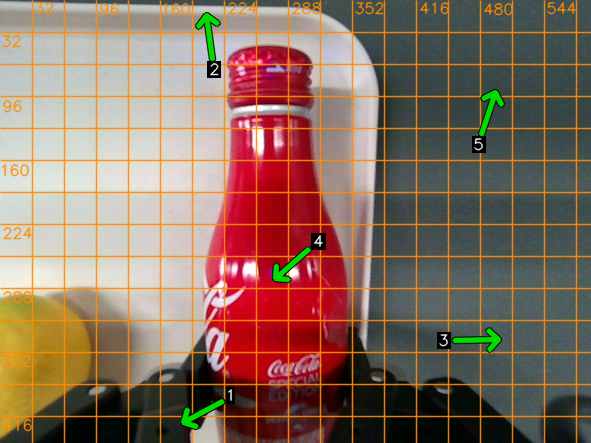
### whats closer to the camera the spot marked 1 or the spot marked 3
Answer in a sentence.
I'd say the spot marked 1.

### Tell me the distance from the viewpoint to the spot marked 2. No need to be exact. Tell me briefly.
Close to 145 millimeters.

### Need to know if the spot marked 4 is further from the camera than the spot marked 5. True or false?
false

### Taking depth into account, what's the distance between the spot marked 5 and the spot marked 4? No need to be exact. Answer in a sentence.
That's roughly 127 millimeters.

